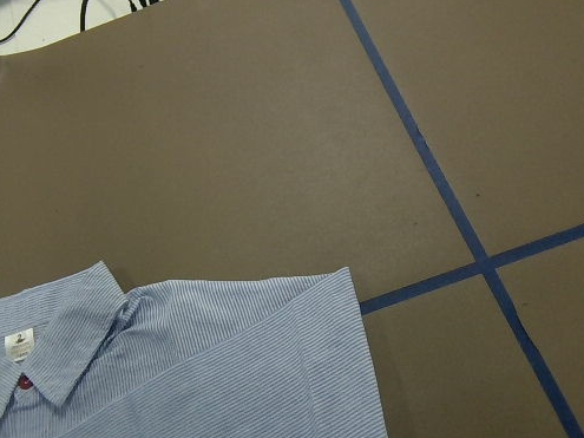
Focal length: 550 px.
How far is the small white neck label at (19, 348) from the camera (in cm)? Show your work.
Physical size ~ 2.5 cm
Edge pixels: (19, 332), (19, 361)
Size in the image = 361 - 332 = 29 px
Distance from the camera = focal length * physical size / size in the image = 550 * 2.5 / 29 = 47.4 cm
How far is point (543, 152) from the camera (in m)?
0.438
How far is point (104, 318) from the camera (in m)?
0.443
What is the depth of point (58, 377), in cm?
42.9
